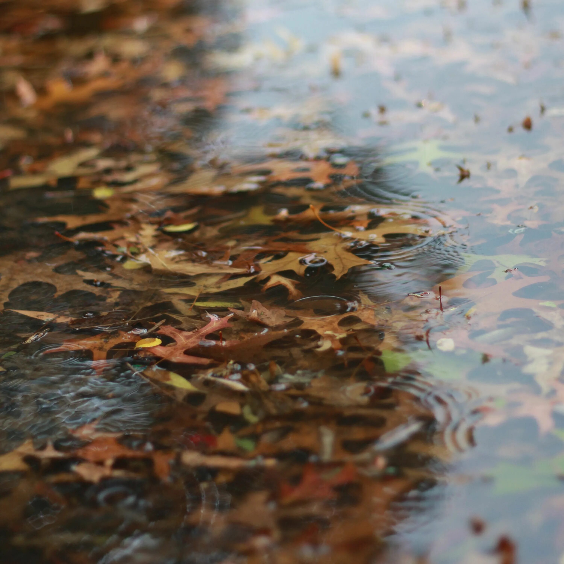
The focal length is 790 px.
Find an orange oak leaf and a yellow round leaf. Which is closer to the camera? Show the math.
Orange oak leaf: pixel (188, 340), depth ≈ 78.6 cm
Yellow round leaf: pixel (179, 227), depth ≈ 96.5 cm
Compare the depths: 78.6 < 96.5
Closer to the camera: orange oak leaf
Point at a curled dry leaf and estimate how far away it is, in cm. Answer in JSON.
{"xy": [263, 314], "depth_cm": 80.3}
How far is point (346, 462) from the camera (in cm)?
67.0
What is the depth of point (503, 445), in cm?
66.6
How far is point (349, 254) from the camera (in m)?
0.869
